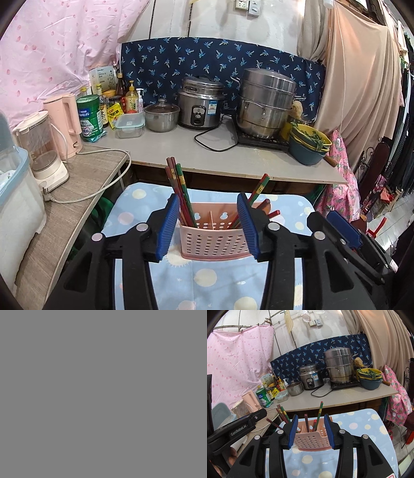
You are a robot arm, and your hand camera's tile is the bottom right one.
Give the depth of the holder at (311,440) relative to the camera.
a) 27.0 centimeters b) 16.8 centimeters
a)
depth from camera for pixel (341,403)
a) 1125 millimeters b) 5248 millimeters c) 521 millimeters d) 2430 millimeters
c)
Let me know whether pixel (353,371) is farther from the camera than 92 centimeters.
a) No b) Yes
a)
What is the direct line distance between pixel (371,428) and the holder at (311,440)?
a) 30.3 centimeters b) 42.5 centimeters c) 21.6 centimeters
a)
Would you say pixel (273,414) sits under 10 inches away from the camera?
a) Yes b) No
b)
